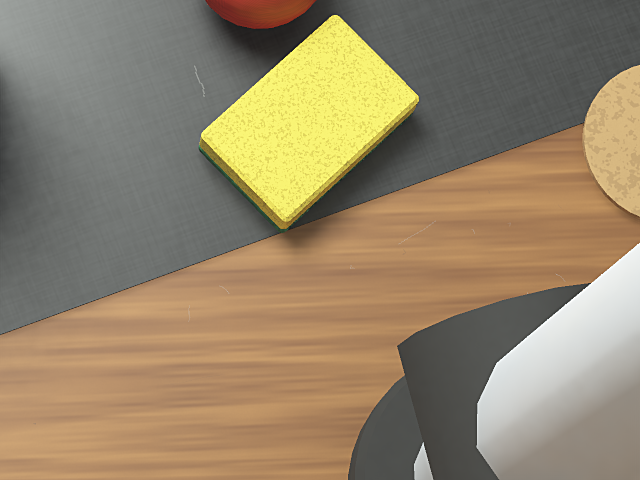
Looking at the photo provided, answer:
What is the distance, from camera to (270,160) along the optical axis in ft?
3.770

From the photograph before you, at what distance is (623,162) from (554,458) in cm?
32.5

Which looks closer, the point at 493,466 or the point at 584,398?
the point at 584,398

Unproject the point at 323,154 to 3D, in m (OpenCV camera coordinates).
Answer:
(0.002, -0.042, 1.153)

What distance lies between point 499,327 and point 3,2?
350mm

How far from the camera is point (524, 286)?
117.5 centimetres

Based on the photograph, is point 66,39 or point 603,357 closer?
point 603,357

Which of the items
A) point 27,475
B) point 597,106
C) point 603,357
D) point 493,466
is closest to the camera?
point 603,357

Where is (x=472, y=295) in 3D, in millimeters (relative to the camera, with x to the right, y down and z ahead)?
(75, 27, 1170)

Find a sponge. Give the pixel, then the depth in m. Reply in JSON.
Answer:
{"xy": [308, 123], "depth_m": 1.156}

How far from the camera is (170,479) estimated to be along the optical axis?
1.130 m

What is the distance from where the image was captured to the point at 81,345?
44.94 inches

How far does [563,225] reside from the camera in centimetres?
118.5

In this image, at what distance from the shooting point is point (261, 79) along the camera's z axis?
116.1 centimetres

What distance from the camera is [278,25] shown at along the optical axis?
1.169 meters

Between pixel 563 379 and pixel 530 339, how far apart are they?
0.208 ft

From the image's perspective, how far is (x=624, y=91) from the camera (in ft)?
3.941

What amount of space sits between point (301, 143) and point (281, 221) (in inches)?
1.56
